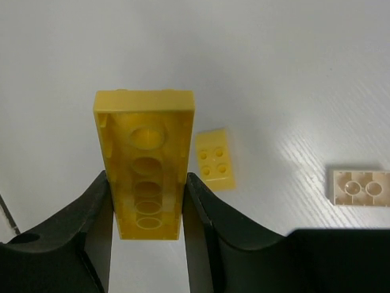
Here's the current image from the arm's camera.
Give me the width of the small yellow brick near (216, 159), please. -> approximately 1.3 inches
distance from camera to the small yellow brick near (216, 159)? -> approximately 12.2 inches
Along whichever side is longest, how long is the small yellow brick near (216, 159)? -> approximately 2.4 inches
